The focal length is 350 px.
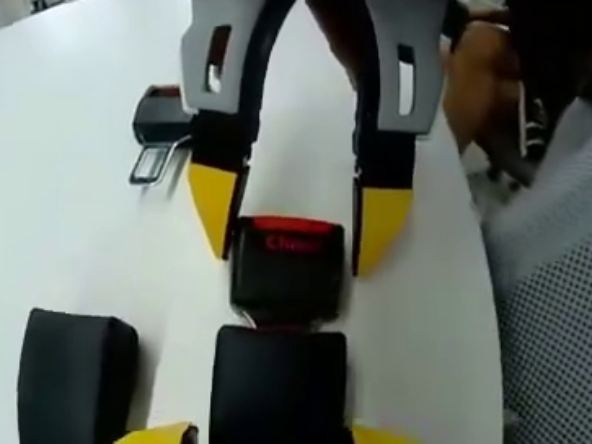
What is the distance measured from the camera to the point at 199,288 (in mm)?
168

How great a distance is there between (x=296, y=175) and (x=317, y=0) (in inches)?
4.18

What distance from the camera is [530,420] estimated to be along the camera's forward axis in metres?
0.136

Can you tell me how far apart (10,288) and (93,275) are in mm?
63

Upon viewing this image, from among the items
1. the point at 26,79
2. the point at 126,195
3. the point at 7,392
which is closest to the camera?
the point at 7,392

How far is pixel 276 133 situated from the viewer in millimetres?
232

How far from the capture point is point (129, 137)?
0.224 meters

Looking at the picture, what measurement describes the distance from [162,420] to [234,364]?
0.053 m

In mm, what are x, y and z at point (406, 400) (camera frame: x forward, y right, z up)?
(144, 55, -84)

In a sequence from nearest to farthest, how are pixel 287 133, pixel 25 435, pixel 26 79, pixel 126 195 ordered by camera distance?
pixel 25 435 → pixel 126 195 → pixel 287 133 → pixel 26 79

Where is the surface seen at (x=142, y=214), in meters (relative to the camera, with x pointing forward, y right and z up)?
(0.189, -0.089, 0.006)

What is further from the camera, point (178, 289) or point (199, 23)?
point (178, 289)

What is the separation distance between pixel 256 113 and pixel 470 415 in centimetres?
18.1

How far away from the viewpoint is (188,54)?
13.1 cm

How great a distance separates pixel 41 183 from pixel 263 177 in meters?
0.161

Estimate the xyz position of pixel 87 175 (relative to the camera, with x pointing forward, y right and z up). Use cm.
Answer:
(20.4, -14.1, 3.5)

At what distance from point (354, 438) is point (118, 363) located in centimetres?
9.9

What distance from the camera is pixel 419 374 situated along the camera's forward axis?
0.151 m

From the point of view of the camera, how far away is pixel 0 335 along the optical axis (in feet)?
0.451

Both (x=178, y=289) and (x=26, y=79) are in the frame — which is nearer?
(x=178, y=289)

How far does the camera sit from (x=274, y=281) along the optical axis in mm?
149

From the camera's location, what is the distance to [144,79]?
26.7cm

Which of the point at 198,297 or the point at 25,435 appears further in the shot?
the point at 198,297
